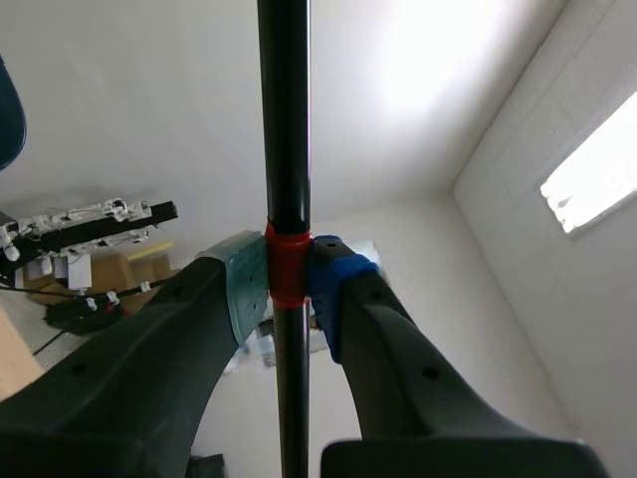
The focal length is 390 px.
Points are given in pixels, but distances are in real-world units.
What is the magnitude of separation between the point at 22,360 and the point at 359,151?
1.815m

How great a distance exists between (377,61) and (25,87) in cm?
121.9

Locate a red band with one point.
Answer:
[288, 267]

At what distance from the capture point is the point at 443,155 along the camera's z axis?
2460 millimetres

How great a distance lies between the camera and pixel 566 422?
2269 mm

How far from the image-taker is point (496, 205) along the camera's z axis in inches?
95.64

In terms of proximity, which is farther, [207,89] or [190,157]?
[190,157]

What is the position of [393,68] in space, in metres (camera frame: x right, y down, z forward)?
(0.291, -0.709, 1.631)

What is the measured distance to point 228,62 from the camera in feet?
4.373

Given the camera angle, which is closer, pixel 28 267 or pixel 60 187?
pixel 60 187

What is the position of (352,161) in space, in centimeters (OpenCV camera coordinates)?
(15.8, -41.8, 217.7)

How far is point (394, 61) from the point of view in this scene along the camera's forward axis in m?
1.596

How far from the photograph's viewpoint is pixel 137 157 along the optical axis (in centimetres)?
157.1

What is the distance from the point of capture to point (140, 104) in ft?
4.448

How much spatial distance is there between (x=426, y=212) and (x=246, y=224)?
131.2 cm

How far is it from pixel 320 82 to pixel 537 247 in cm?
150.2

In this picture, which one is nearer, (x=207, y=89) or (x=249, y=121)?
(x=207, y=89)

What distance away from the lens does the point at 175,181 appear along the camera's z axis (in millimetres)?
1787
